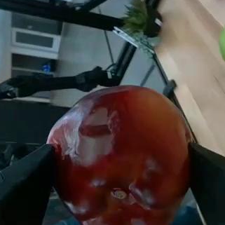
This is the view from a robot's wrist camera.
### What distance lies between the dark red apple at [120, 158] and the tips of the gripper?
roughly 2.4 centimeters

